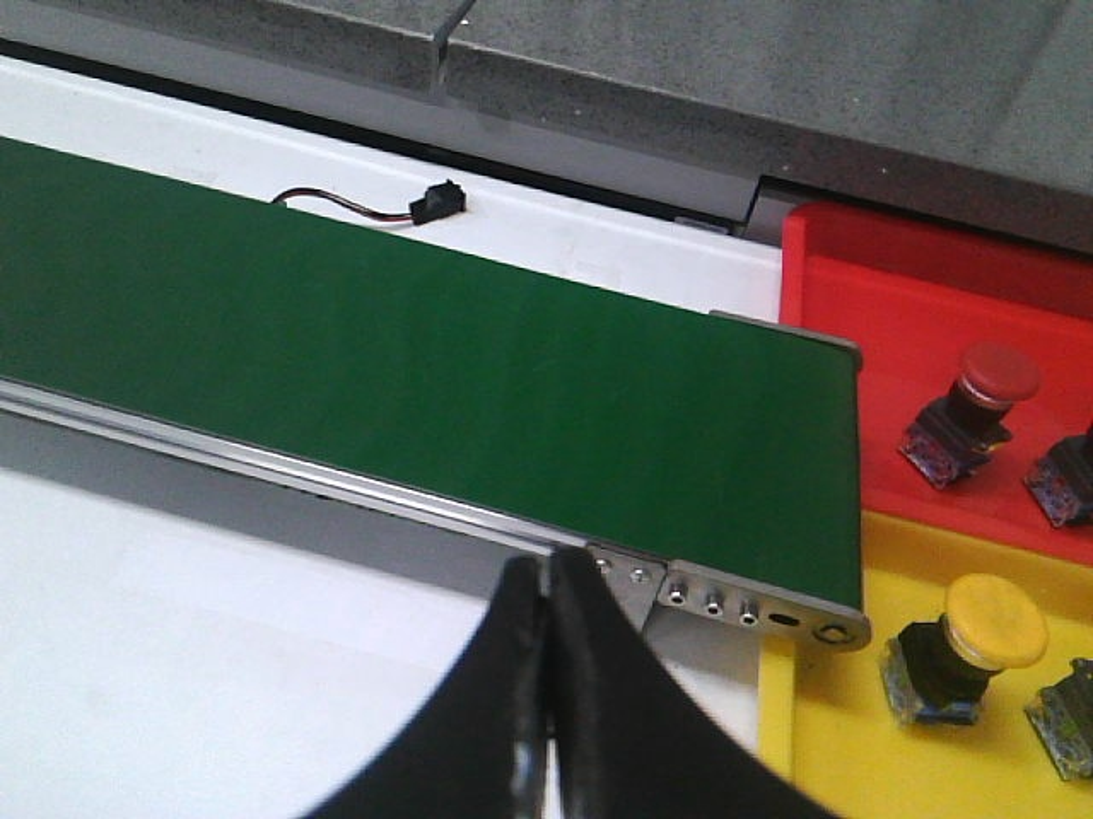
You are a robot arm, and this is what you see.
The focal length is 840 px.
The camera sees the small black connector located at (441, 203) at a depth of 56.1 cm.
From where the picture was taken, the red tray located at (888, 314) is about 55.2 cm away.
